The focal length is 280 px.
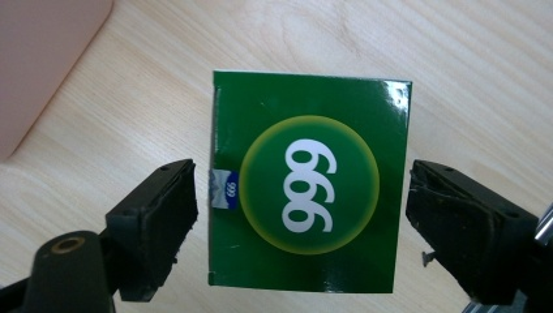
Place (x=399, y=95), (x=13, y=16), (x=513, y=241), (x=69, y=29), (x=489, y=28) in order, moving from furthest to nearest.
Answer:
(x=489, y=28) → (x=69, y=29) → (x=13, y=16) → (x=399, y=95) → (x=513, y=241)

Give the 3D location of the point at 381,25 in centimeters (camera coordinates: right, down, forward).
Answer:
(6.6, -8.2, 17.6)

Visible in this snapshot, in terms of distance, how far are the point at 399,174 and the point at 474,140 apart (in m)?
0.131

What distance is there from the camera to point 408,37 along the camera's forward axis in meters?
0.177

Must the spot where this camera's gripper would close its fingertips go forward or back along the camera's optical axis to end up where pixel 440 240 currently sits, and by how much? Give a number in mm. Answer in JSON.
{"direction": "back", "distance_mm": 33}

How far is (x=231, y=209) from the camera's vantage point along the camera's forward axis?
108mm

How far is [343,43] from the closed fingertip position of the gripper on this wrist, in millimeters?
106

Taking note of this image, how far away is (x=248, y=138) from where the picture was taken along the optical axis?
0.348 feet

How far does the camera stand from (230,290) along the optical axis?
0.193m

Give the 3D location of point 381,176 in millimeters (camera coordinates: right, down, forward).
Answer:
(39, 8, 106)

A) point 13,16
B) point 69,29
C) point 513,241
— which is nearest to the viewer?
point 513,241

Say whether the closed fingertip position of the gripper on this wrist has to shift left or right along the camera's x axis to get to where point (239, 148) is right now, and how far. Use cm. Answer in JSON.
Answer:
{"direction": "left", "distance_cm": 2.3}

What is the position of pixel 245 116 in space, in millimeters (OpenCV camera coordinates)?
(-11, -15, 106)

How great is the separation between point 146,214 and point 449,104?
0.188 m

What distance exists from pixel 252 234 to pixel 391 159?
0.058 m

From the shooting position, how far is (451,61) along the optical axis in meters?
0.178

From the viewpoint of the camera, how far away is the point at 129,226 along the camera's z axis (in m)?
0.064

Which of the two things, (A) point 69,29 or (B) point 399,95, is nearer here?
(B) point 399,95

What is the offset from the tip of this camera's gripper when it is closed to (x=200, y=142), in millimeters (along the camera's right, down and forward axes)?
(-58, -15, 71)

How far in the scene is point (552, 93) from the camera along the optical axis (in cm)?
18.0

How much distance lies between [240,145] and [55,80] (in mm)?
143

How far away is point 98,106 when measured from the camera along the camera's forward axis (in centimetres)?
18.2

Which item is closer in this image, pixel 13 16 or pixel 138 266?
pixel 138 266

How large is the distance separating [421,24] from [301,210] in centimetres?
14.8

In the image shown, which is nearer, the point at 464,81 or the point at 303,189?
the point at 303,189

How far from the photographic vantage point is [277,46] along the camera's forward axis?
17.8 centimetres
